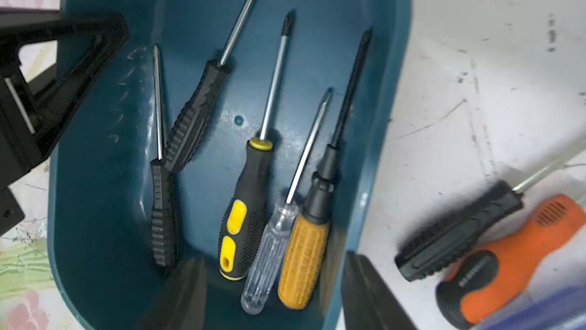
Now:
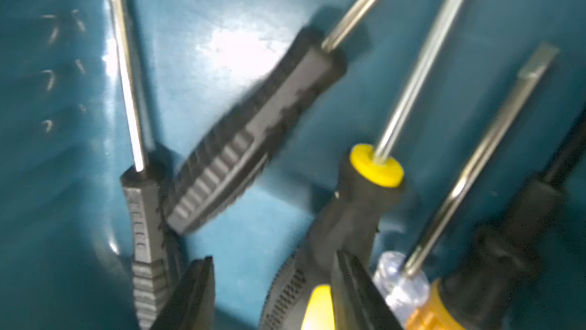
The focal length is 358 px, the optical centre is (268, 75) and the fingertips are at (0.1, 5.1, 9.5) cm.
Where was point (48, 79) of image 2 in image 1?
[120, 114]
